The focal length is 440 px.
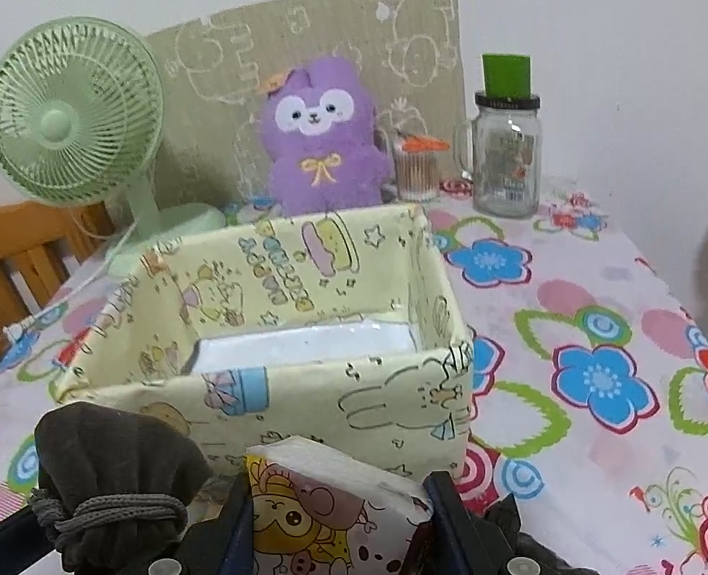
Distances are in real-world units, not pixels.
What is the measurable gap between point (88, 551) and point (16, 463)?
0.270m

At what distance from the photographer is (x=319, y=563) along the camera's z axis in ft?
0.293

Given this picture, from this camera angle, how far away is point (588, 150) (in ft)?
1.841

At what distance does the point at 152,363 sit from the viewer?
0.262 metres

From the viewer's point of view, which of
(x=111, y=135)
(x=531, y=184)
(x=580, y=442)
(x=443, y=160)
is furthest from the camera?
(x=443, y=160)

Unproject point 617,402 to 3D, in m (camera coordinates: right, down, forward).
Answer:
(0.175, 0.068, 0.249)

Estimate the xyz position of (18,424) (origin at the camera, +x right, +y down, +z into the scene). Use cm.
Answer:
(-30.0, 10.6, 29.8)

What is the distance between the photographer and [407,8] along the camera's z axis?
0.484m

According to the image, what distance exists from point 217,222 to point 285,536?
511 mm

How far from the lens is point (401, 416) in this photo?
182 millimetres

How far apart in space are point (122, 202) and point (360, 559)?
2.311 ft

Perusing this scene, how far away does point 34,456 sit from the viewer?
26.5 centimetres

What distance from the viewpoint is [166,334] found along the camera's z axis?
11.48 inches

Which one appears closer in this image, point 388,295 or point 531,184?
point 388,295

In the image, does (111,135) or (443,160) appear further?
(443,160)

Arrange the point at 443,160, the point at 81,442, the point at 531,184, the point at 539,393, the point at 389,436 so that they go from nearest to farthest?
1. the point at 81,442
2. the point at 389,436
3. the point at 539,393
4. the point at 531,184
5. the point at 443,160

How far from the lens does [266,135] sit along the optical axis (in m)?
0.508

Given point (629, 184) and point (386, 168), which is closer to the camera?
point (386, 168)

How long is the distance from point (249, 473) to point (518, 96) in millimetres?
450

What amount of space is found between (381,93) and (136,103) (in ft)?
1.015

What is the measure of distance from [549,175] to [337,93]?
32.0 cm

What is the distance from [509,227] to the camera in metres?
0.465

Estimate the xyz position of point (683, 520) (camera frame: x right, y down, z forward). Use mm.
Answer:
(186, 117, 169)
